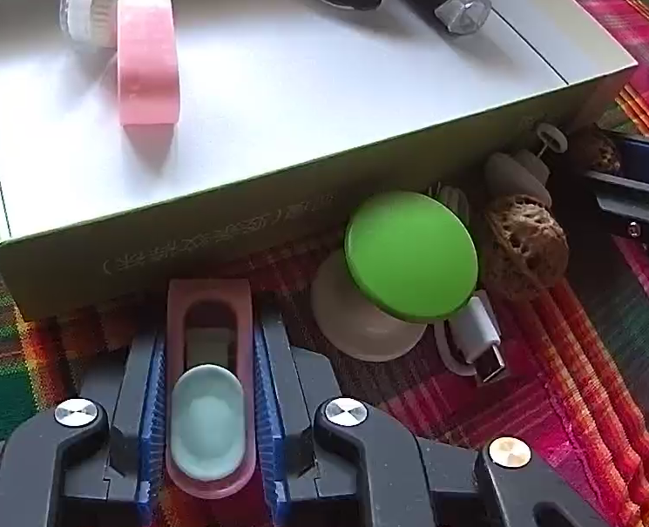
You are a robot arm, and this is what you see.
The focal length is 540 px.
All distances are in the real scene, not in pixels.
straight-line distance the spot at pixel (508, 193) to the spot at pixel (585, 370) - 6.1 centimetres
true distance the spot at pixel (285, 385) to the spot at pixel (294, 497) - 2.4 centimetres
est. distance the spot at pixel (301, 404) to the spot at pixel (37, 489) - 4.4 centimetres
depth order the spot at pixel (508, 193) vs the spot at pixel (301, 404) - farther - the spot at pixel (508, 193)
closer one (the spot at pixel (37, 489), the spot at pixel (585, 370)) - the spot at pixel (37, 489)
